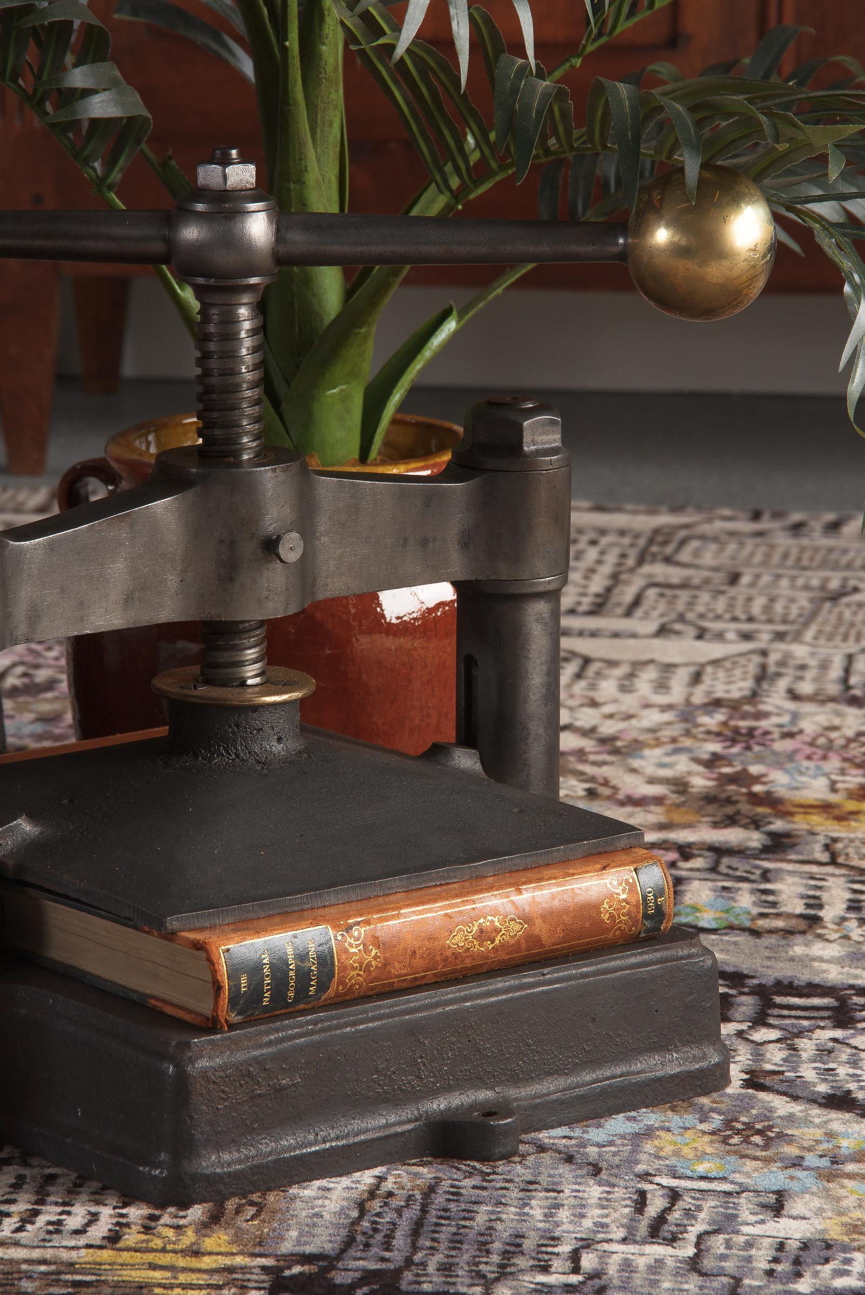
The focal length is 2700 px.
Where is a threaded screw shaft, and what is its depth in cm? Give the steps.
Location: (231, 373)
Endpoints: (228, 286), (232, 460)
Span in the image = sqrt((232 - 228)^2 + (460 - 286)^2) = 174 px
Physical span ≈ 9.6 cm
Depth = focal length * physical span / span in the image = 2700 * 9.6 / 174 = 149.0 cm
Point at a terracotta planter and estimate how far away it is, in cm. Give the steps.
Location: (321, 640)
Endpoints: (61, 508), (453, 648)
Span in the image = sqrt((453 - 61)^2 + (648 - 508)^2) = 416 px
Physical span ≈ 28.2 cm
Depth = focal length * physical span / span in the image = 2700 * 28.2 / 416 = 183.0 cm
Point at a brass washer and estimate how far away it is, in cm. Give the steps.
Location: (234, 696)
Endpoints: (152, 686), (313, 688)
Span in the image = sqrt((313 - 152)^2 + (688 - 686)^2) = 161 px
Physical span ≈ 9.2 cm
Depth = focal length * physical span / span in the image = 2700 * 9.2 / 161 = 154.3 cm
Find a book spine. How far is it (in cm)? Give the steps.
Location: (439, 940)
Endpoints: (218, 987), (669, 894)
Span in the image = sqrt((669 - 218)^2 + (987 - 894)^2) = 460 px
Physical span ≈ 24.3 cm
Depth = focal length * physical span / span in the image = 2700 * 24.3 / 460 = 142.6 cm
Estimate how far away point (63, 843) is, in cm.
144.0
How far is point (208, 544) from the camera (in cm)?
148.6
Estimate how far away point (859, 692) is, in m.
2.32
